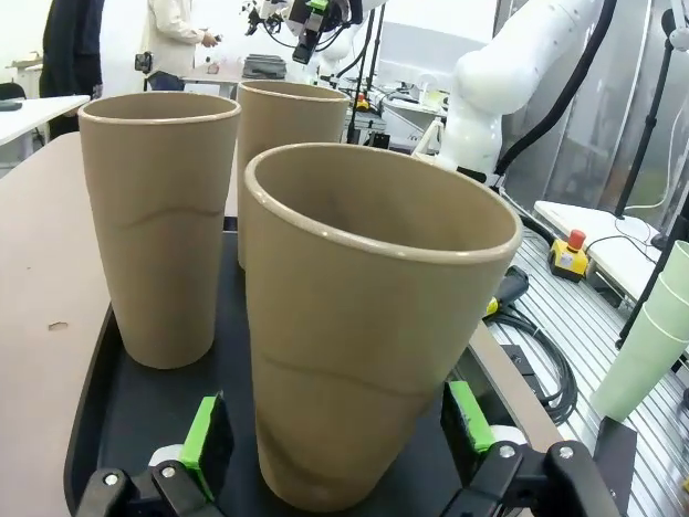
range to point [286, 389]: 119 mm.
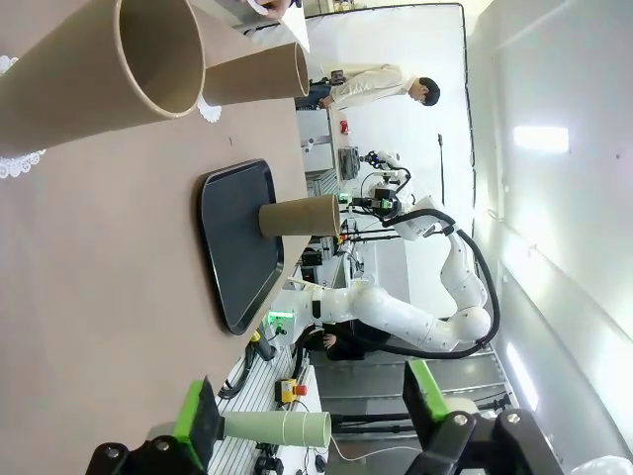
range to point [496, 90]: 3424 mm.
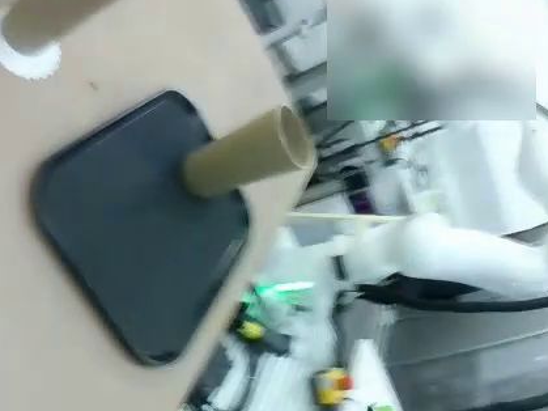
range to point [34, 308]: 374 mm.
